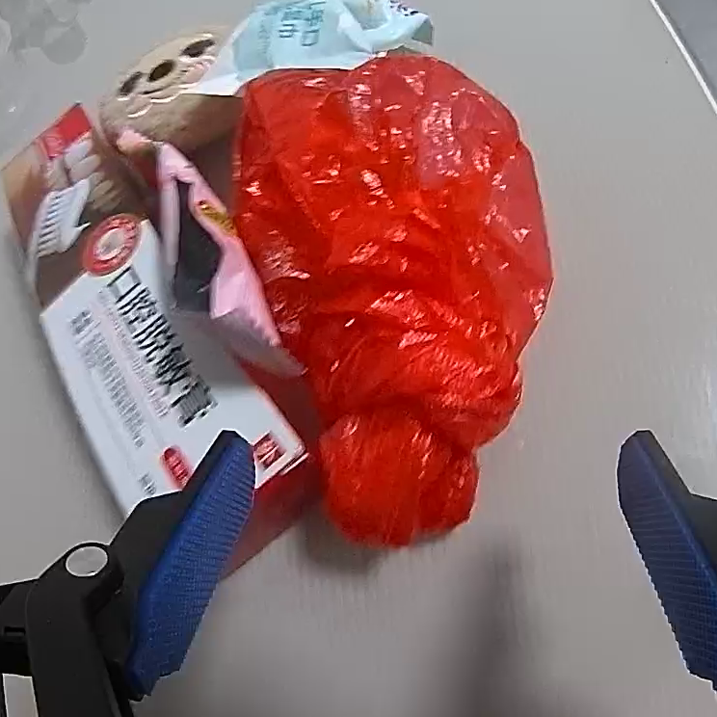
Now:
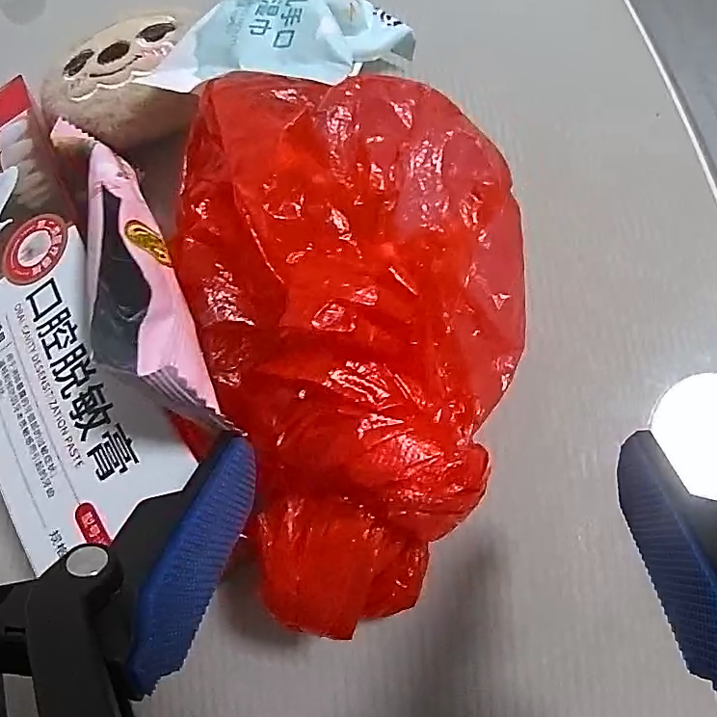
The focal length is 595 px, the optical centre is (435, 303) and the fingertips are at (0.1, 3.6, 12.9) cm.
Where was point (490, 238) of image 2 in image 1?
[504, 181]
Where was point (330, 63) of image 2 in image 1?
[352, 53]
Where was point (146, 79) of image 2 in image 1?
[194, 89]
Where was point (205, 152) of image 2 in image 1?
[253, 142]
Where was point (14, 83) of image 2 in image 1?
[73, 110]
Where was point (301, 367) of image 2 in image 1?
[347, 302]
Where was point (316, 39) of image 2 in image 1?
[337, 33]
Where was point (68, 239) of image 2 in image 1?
[142, 231]
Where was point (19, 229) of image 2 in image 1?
[96, 230]
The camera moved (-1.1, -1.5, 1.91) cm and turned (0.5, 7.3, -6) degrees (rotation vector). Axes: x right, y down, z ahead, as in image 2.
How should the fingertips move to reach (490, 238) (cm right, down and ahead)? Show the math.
Same point in image 1: (504, 181)
Lens distortion: small
Without the rotation = (504, 181) rotated by (-0.5, -7.3, 6) degrees = (440, 191)
Parallax in x = 440 - 490 = -50 px
Pixels from centre = 440 - 435 = 5 px
Depth = (focal length * move right - pixels from centre * move ahead) / parallax = (595 * (-1.1) - 5 * 1.91) / (-50) = (-654.5 - 9.55) / (-50) = -664.05 / (-50) = 13.3 cm
Right of the camera = (x - centre x) * depth / focal length = (490 - 435) * 13.3 / 595 = 1.2 cm
Down from the camera = (y - centre y) * depth / focal length = (238 - 303) * 13.3 / 595 = -1.5 cm
Offset = (right, down, depth) - fingertips = (1.2, -1.5, 13.3) - (0.1, 3.6, 12.9) = (1.1, -5.1, 0.4) cm
Is that point where the fingertips would close? no
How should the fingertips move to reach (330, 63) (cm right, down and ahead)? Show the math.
Same point in image 1: (352, 53)
Lens distortion: too large to triangulate
Estimated depth ~ 15.4 cm
Right of the camera ~ -2.9 cm
Down from the camera ~ -6.7 cm
Offset = (right, down, depth) - fingertips = (-2.9, -6.7, 15.4) - (0.1, 3.6, 12.9) = (-3.0, -10.3, 2.5) cm
Is that point where the fingertips would close? no
